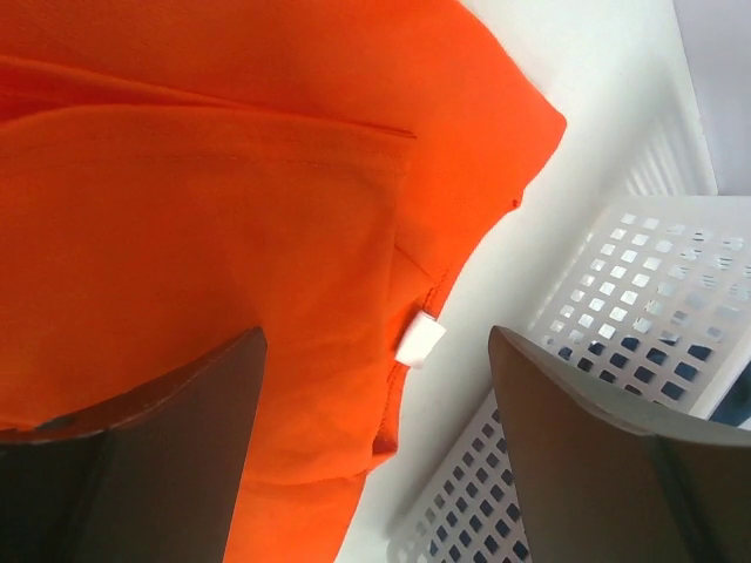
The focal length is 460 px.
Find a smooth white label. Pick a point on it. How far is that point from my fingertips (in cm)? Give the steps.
Where the fingertips would meet: at (372, 341), depth ≈ 14.9 cm
Smooth white label: at (419, 341), depth ≈ 22.2 cm
Ahead = object depth − fingertip depth = 22.2 − 14.9 = 7.3 cm
Right of the fingertips ≈ 2.2 cm
Down from the fingertips ≈ 0.9 cm
Distance = √(ahead² + right² + down²) = √(7.3² + 2.2² + 0.9²) = 7.7 cm
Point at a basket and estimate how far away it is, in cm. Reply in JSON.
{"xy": [634, 305], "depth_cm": 23.5}
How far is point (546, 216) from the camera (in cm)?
25.0
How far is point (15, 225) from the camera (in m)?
0.110
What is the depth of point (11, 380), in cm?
12.0
